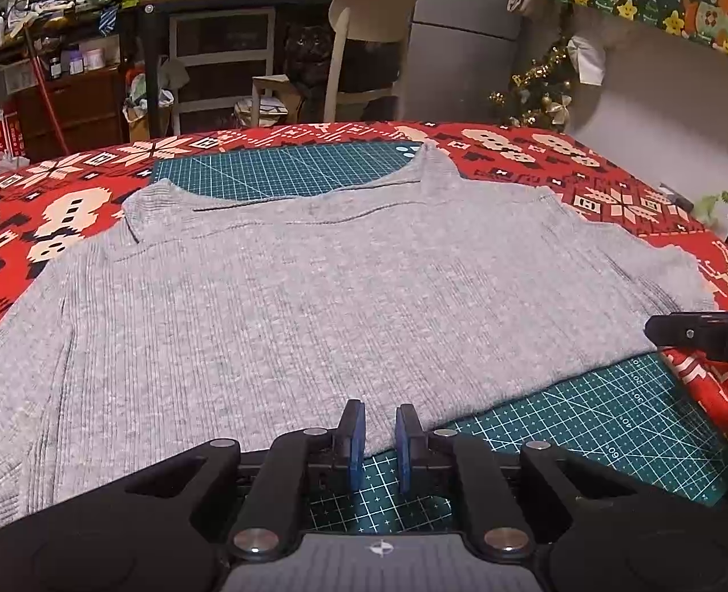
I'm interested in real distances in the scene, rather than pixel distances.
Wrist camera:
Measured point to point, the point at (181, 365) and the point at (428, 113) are 1.695 m apart.
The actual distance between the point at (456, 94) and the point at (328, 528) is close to 1.790 m.
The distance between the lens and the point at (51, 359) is 0.169 m.
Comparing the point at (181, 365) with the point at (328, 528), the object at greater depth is the point at (181, 365).
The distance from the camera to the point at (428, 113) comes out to 1.640 m.
